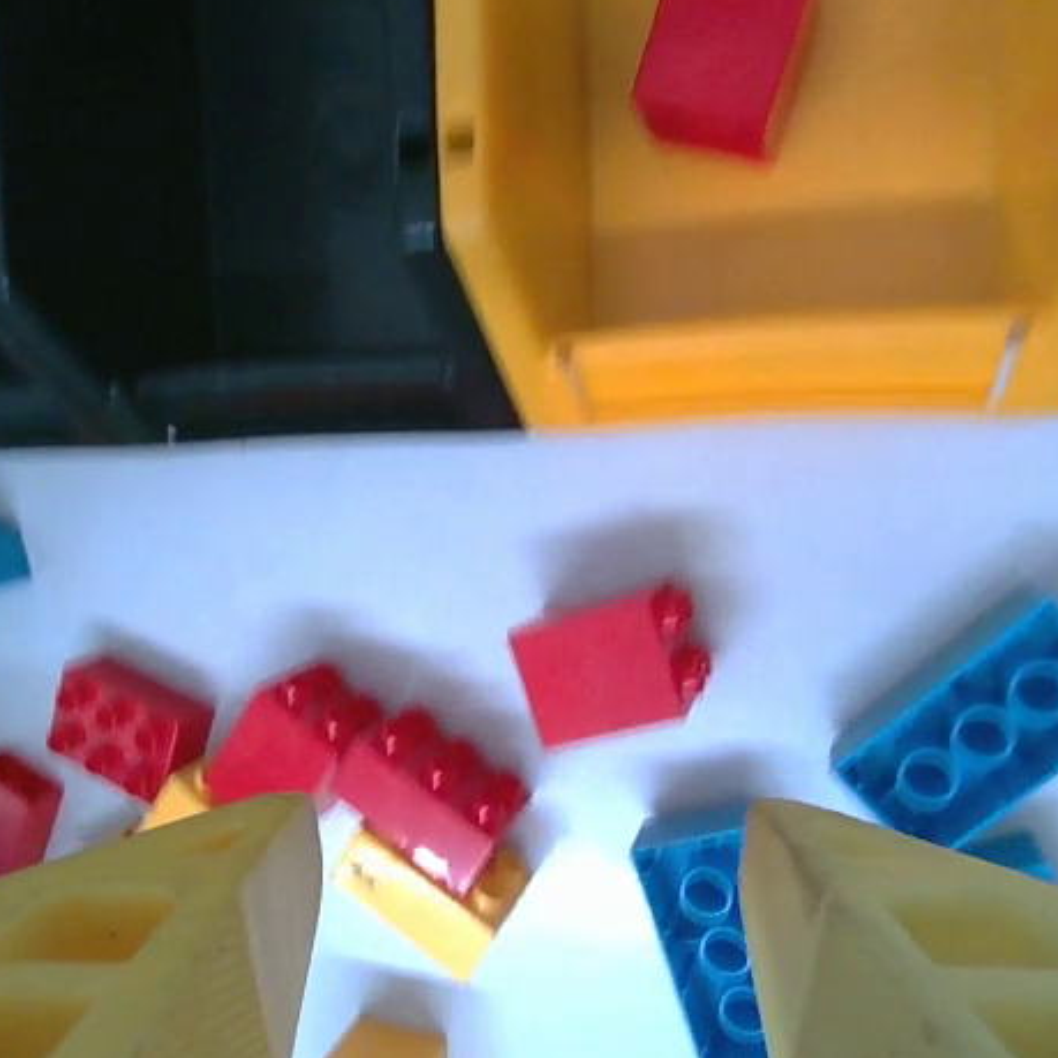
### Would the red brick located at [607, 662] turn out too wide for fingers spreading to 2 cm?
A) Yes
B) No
A

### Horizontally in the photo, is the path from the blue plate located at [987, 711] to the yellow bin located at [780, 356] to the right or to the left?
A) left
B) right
A

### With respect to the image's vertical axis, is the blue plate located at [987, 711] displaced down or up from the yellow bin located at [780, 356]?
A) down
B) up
A

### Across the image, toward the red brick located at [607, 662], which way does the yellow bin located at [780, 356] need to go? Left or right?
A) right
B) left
B

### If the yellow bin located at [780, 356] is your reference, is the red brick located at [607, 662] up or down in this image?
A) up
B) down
B

